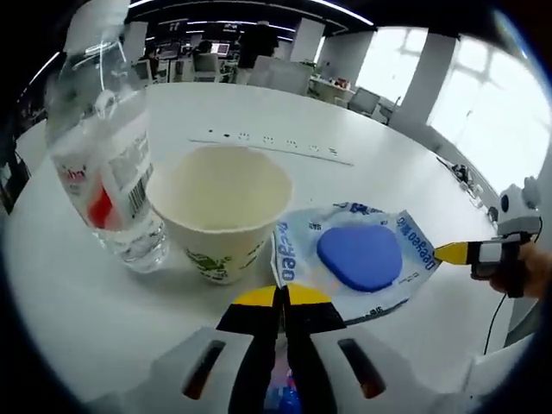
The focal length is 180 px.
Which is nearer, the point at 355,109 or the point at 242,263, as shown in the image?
the point at 242,263

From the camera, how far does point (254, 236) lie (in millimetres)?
77

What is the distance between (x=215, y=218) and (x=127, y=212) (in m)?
0.071

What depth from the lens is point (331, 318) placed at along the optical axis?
0.228 feet

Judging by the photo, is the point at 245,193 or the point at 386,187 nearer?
the point at 245,193

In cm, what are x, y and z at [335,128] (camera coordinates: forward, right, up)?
(45.1, 14.5, 20.7)

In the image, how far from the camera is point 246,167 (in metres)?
0.109

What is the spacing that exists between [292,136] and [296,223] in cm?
22.9

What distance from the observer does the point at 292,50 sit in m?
3.701

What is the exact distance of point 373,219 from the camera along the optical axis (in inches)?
8.08

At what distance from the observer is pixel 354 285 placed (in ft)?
0.447

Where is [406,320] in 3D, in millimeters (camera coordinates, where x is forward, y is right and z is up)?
(125, 127, -118)

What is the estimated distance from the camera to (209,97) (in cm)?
44.7

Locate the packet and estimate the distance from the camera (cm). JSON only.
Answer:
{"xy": [358, 259], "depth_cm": 15.4}

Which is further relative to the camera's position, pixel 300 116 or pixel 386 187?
pixel 300 116

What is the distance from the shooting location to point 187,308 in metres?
0.103

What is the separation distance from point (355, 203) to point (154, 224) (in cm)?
20.8

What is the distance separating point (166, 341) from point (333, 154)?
35.4 cm
